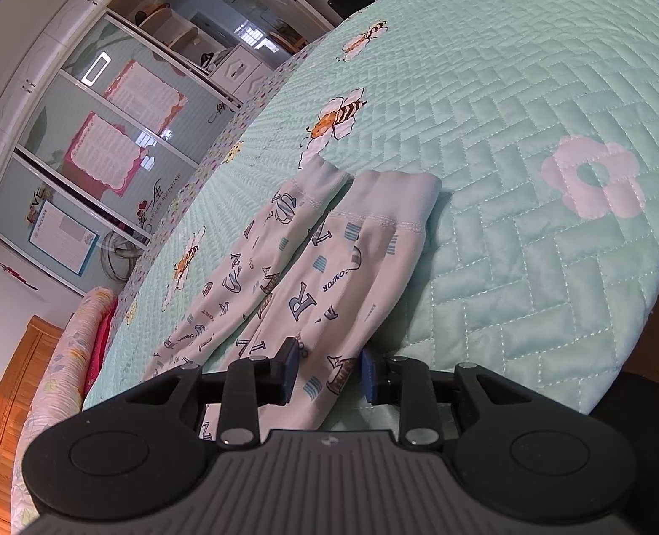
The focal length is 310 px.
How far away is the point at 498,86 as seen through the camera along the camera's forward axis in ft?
0.555

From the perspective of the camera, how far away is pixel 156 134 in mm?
2004

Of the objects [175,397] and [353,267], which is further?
[353,267]

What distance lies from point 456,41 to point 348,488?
1.197ft

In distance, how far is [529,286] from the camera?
105 millimetres

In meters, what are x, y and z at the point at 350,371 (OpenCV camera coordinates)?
(0.009, 0.045, 0.130)

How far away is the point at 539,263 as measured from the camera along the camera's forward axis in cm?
10.5

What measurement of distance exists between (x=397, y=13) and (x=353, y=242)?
0.581 meters

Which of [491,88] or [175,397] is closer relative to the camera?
[175,397]

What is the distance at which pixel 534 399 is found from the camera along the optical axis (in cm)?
6.1

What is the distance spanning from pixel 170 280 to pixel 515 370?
617mm

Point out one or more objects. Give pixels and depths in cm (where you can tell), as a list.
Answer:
- wardrobe (99, 135): 177.4 cm
- wooden headboard (19, 375)

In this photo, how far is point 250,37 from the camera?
7.933ft

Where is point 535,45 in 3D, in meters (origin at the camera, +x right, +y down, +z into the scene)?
(0.159, -0.174, 0.158)

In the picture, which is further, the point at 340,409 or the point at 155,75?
the point at 155,75

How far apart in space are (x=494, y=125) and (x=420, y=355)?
141mm

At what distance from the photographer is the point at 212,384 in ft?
0.283

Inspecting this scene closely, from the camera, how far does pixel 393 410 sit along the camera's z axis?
12.4 centimetres
